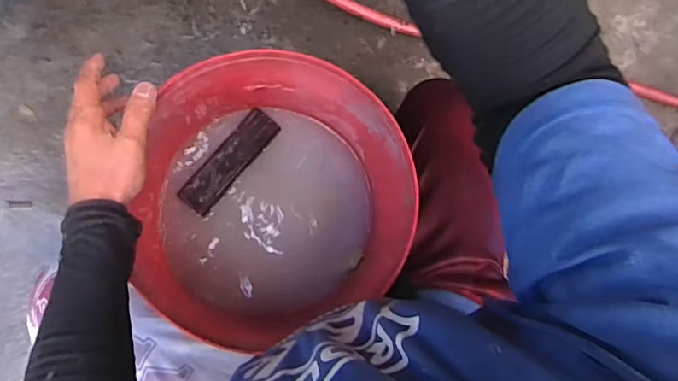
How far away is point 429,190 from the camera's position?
656 mm

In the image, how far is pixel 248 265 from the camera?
2.289 feet

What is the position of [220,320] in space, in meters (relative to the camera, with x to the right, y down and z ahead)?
(-0.144, 0.159, 0.646)

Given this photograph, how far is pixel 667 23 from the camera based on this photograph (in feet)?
3.349

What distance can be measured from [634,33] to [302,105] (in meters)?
0.672

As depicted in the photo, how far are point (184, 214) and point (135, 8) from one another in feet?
1.404

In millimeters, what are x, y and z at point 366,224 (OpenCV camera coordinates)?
(38, 46, 725)

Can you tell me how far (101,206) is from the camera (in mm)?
459

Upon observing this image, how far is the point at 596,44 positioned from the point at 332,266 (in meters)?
0.475

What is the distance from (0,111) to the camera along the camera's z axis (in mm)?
840

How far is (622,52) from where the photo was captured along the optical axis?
98.4cm

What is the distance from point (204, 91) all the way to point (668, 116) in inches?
34.24

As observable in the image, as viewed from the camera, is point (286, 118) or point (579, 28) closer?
point (579, 28)

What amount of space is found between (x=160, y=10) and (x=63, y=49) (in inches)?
6.62

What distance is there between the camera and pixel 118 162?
0.464 meters

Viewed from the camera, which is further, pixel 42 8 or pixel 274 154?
pixel 42 8

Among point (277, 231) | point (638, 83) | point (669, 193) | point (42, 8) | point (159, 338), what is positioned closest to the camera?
point (669, 193)

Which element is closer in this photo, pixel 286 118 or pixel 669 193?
pixel 669 193

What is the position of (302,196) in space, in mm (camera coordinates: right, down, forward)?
(-49, 7, 713)

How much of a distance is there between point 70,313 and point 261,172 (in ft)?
1.077

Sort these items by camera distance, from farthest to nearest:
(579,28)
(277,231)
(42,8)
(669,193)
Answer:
(42,8) > (277,231) > (579,28) > (669,193)

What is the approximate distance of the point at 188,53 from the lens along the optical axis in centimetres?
89.7

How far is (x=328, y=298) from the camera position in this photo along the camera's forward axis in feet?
2.163
